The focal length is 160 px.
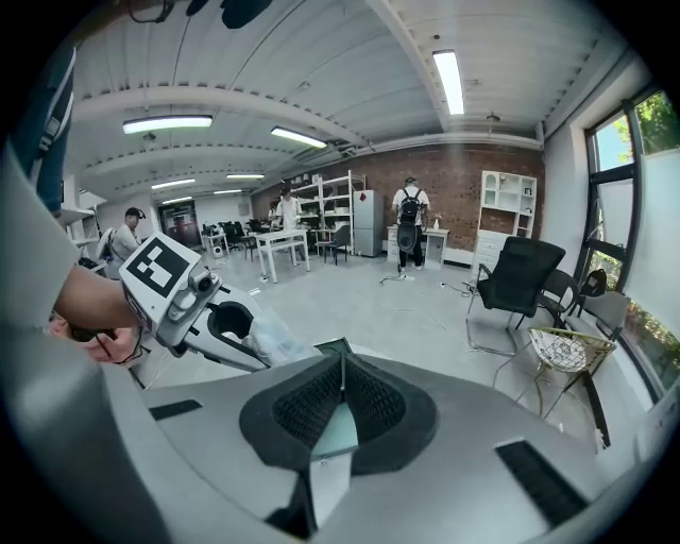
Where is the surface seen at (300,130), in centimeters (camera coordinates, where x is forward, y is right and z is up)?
(280.7, -90.1, 319.8)

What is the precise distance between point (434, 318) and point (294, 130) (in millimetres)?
4380

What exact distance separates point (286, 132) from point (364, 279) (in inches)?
121.86

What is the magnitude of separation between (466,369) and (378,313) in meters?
1.099

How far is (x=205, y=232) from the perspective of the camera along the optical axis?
5360 millimetres

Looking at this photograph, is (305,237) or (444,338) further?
(305,237)

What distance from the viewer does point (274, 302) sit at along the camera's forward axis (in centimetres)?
226.4

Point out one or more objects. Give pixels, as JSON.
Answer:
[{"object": "wire basket chair", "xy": [567, 356]}]

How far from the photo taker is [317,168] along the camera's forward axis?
480.4cm

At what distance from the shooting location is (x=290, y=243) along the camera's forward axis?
297.9 centimetres

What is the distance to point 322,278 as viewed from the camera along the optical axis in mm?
2958

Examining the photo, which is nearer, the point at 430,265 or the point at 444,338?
the point at 444,338

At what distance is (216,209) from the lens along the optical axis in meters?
5.891

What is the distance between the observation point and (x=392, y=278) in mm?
2796

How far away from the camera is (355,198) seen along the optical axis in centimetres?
379.8

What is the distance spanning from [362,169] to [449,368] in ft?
15.533

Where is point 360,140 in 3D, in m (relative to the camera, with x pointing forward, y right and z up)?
(3.372, 0.503, 3.380)

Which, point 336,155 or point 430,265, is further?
point 336,155
